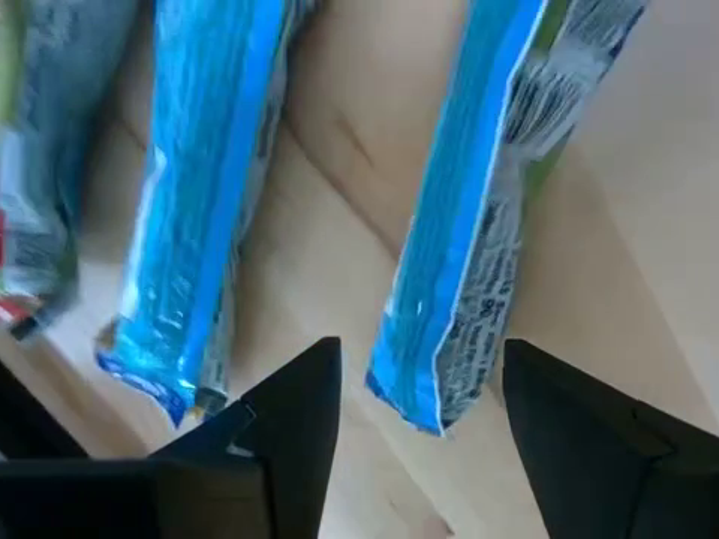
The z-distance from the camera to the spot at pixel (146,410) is 6.5 in.
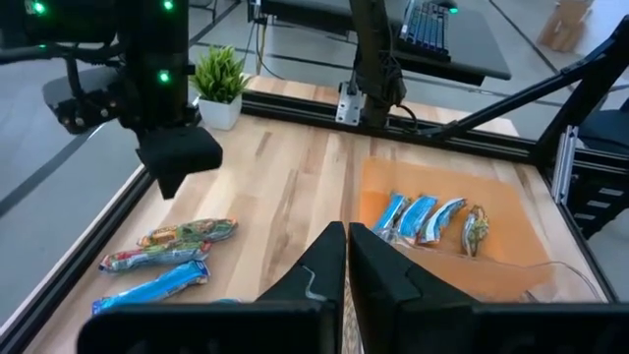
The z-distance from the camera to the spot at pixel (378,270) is 2.8 in.
